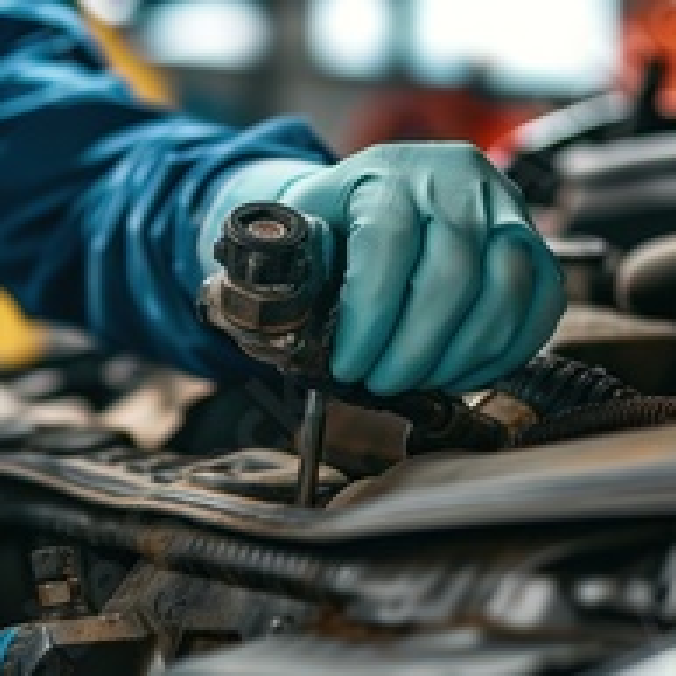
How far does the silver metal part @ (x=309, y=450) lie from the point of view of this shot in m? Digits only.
1.26
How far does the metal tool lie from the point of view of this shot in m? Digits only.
1.23
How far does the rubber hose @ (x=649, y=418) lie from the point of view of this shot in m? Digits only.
1.23
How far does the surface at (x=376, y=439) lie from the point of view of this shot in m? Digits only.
1.31
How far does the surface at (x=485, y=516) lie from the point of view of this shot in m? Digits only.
1.09
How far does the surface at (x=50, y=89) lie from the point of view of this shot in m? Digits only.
1.76
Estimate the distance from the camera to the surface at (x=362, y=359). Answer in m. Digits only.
1.28
